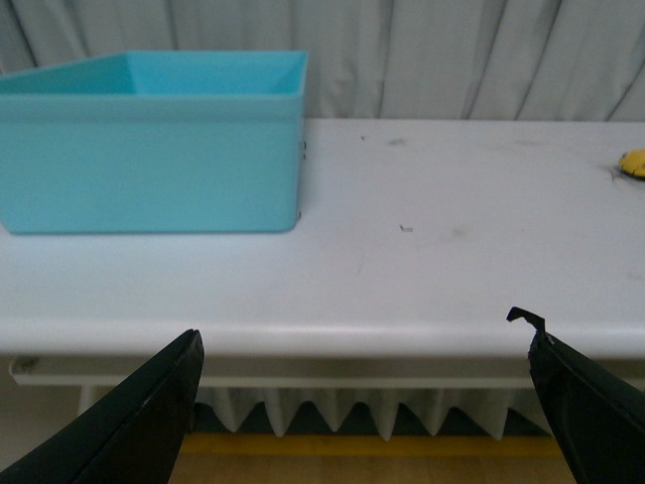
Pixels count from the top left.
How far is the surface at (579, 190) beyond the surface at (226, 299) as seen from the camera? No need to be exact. 18 cm
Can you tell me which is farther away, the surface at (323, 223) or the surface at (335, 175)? The surface at (335, 175)
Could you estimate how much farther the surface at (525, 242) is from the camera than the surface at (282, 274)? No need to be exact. 5 cm
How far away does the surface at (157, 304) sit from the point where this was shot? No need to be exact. 28 cm
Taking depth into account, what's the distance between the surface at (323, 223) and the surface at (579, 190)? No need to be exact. 32 cm
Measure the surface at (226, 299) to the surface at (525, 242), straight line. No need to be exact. 27 cm
